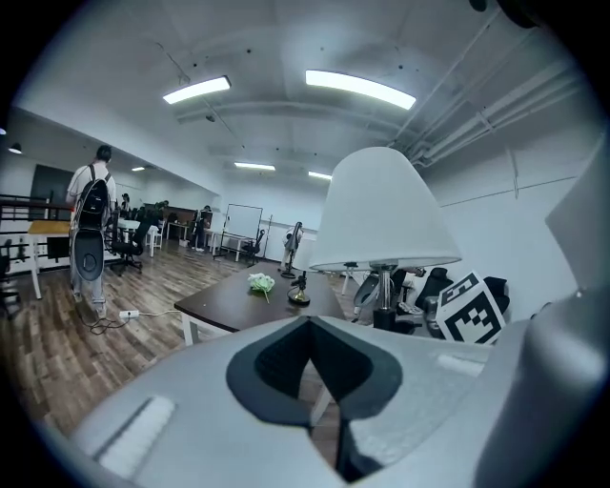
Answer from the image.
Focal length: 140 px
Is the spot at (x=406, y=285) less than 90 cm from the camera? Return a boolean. false
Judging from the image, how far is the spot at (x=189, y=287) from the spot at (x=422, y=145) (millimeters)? Straight line: 4387 mm.
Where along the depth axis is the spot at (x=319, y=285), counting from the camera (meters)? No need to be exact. Depth: 1.20 m.
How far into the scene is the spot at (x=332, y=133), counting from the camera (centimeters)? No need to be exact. 246 cm or so.
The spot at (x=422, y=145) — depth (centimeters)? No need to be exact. The spot at (x=422, y=145) sits about 164 cm away.
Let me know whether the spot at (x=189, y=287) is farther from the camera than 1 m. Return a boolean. true
